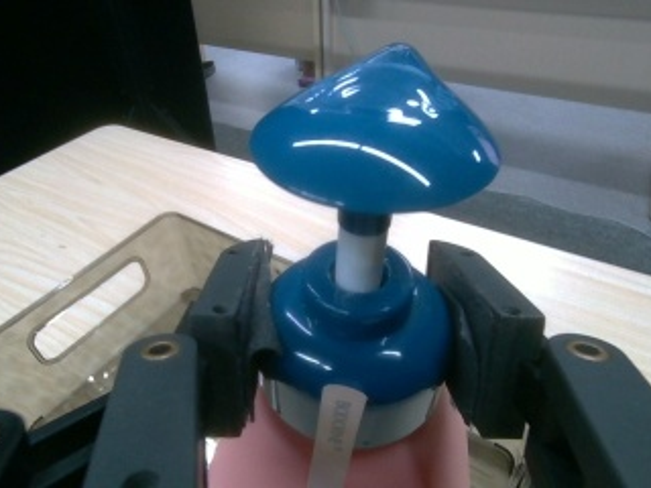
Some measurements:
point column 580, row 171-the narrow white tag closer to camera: The narrow white tag.
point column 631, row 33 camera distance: 119.2cm.
